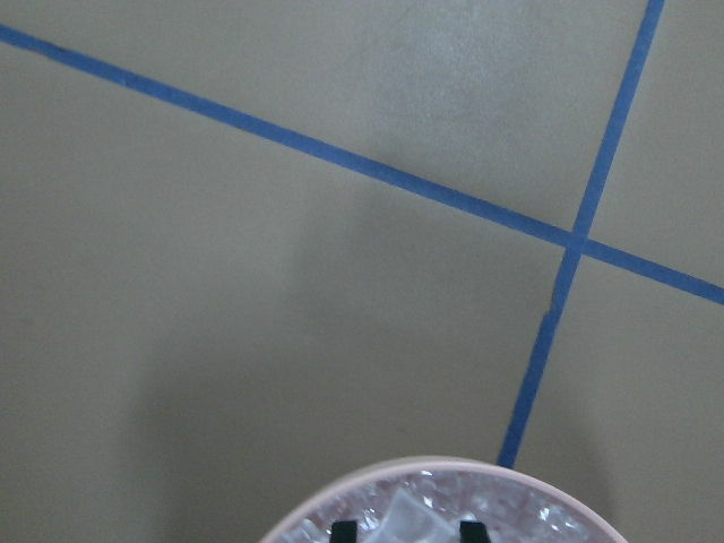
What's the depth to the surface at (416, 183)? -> 31.6 centimeters
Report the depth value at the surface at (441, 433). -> 30.5 centimeters
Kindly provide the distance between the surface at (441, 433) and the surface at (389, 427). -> 3.1 centimeters
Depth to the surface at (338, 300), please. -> 31.0 centimeters
